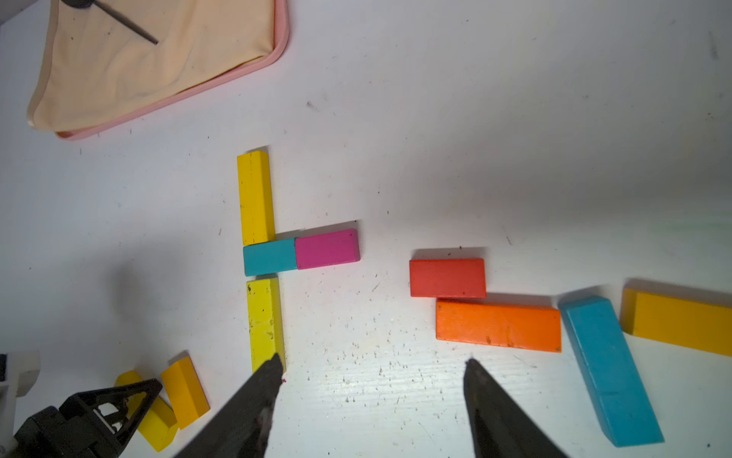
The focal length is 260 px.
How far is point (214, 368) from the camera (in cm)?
28.0
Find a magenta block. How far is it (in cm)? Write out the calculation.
Pixel: (331, 249)
Endpoints: (296, 253), (358, 244)
Size in pixels = sqrt((358 - 296)**2 + (253 - 244)**2) = 63 px
True size ~ 6.2 cm
Distance = focal length * true size / size in pixels = 260 * 6.2 / 63 = 25.6 cm
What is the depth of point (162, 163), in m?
0.319
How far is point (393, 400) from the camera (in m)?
0.230
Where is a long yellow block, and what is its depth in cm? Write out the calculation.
Pixel: (263, 290)
Endpoints: (249, 326), (281, 324)
Size in pixels = sqrt((281 - 249)**2 + (326 - 324)**2) = 32 px
True size ~ 3.2 cm
Distance = focal length * true size / size in pixels = 260 * 3.2 / 32 = 26.0 cm
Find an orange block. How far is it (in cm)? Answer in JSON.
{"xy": [504, 325], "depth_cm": 19.9}
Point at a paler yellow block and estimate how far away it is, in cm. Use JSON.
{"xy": [158, 425], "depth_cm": 27.7}
